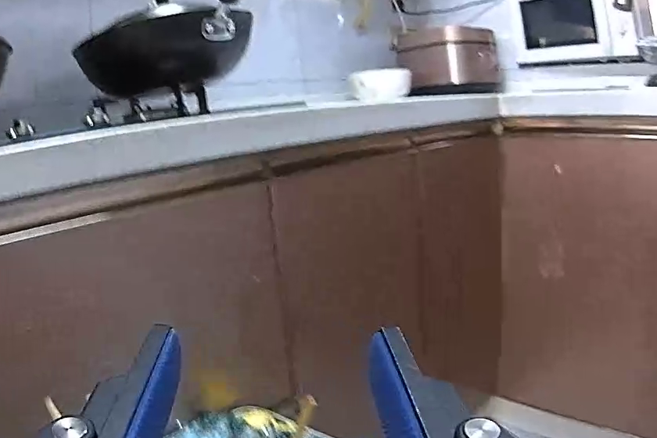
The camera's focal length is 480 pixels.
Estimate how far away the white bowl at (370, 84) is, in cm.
133.2
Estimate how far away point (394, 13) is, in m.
1.52
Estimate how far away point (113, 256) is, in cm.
46.2
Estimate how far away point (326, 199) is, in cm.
63.2
